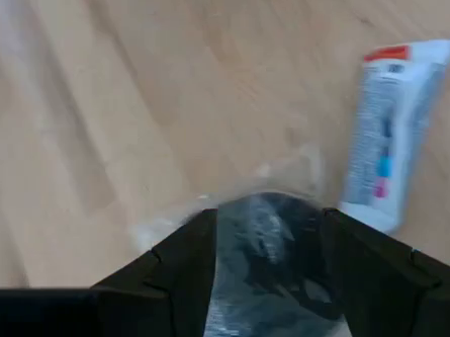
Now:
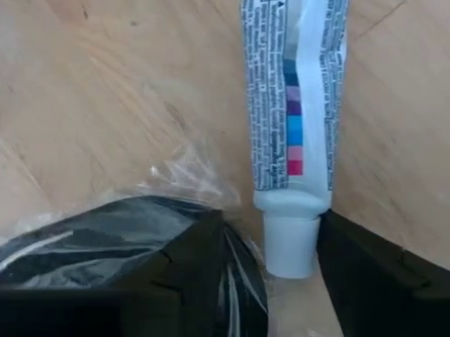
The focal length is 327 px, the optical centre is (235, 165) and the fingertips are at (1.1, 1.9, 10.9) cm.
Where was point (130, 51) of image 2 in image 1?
[264, 87]
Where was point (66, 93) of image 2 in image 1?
[215, 111]
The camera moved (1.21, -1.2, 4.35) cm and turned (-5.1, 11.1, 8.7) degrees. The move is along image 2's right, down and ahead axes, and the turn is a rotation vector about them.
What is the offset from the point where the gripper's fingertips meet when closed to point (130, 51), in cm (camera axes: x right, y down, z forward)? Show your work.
Match in image 1: (264, 87)
Lens distortion: small
Corrected for the turn = (264, 87) rotated by (5.1, -11.1, -8.7) degrees = (186, 56)
Parallax in x = 186 - 130 = 56 px
Pixels from centre = 186 - 235 = -49 px
Depth = (focal length × move right - pixels from centre × move ahead) / parallax = (327 × 1.21 - (-49) × 4.35) / 56 = (395.67 - (-213.15)) / 56 = 608.82 / 56 = 10.9 cm
Right of the camera = (x - centre x) × depth / focal length = (130 - 235) × 10.9 / 327 = -3.5 cm
Down from the camera = (y - centre y) × depth / focal length = (51 - 165) × 10.9 / 327 = -3.8 cm
From the fingertips = (right, down, depth) - fingertips = (-3.5, -3.8, 10.9) - (1.1, 1.9, 10.9) = (-4.6, -5.7, 0.0) cm
Is that point where the fingertips would close? no
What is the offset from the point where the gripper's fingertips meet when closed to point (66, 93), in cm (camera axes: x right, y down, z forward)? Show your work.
Match in image 1: (215, 111)
Lens distortion: small
Corrected for the turn = (215, 111) rotated by (5.1, -11.1, -8.7) degrees = (138, 87)
Parallax in x = 138 - 66 = 72 px
Pixels from centre = 138 - 235 = -97 px
Depth = (focal length × move right - pixels from centre × move ahead) / parallax = (327 × 1.21 - (-97) × 4.35) / 72 = (395.67 - (-421.95)) / 72 = 817.62 / 72 = 11.4 cm
Right of the camera = (x - centre x) × depth / focal length = (66 - 235) × 11.4 / 327 = -5.9 cm
Down from the camera = (y - centre y) × depth / focal length = (93 - 165) × 11.4 / 327 = -2.5 cm
From the fingertips = (right, down, depth) - fingertips = (-5.9, -2.5, 11.4) - (1.1, 1.9, 10.9) = (-7.0, -4.4, 0.5) cm
Is that point where the fingertips would close? no
